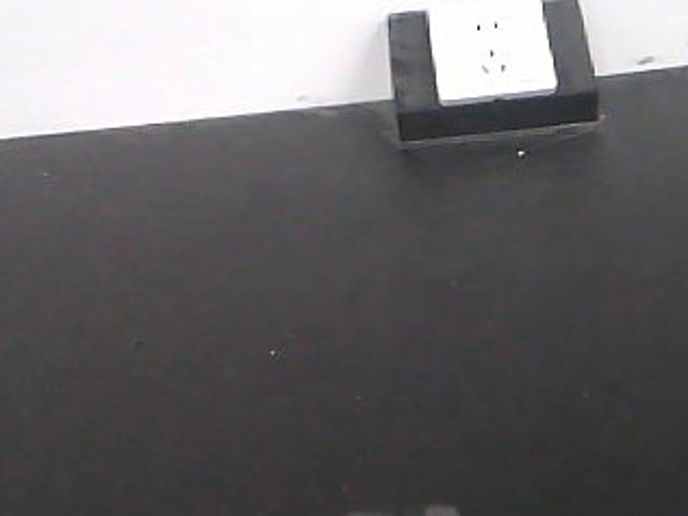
Looking at this photo, what's the depth of the surface at column 124, row 458 (inches)?
approximately 19.4 inches

Which sits further from the lens, the surface at column 667, row 428 or the surface at column 571, row 76?
the surface at column 571, row 76

Along the viewing direction, how far away is the surface at column 59, row 18 (inches)?
approximately 32.1 inches

How far off is the surface at column 274, row 428 from whoever took this picture (inches)?
approximately 19.6 inches

From the camera, how far is the surface at column 255, row 458 (inches)?
approximately 18.9 inches

So how far is the surface at column 124, row 458 from the surface at column 35, row 50 (inches)?
approximately 17.2 inches

depth from camera for the surface at column 35, row 50
I need it in inches.
approximately 32.6 inches

